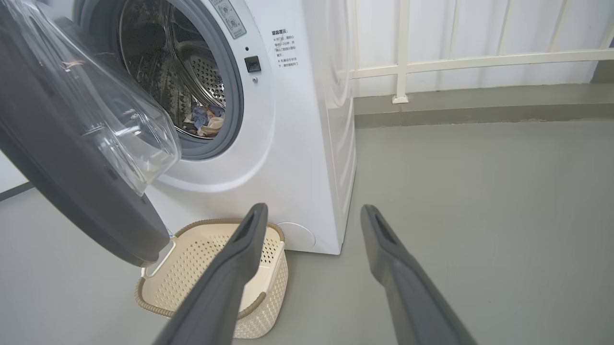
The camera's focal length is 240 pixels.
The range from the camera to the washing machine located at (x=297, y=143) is 386 millimeters.
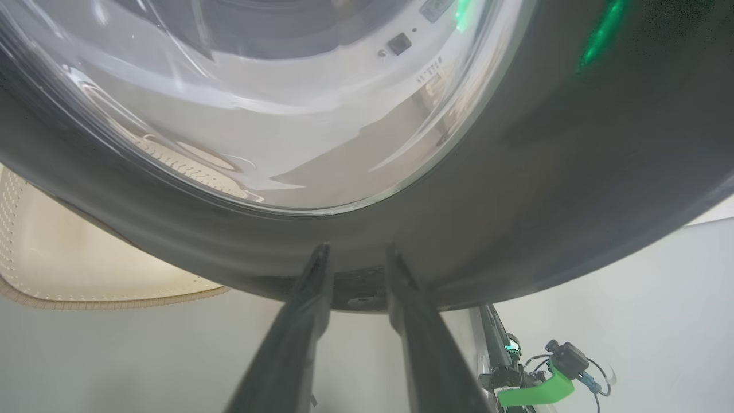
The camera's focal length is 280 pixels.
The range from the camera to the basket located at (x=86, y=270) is 382 millimeters.
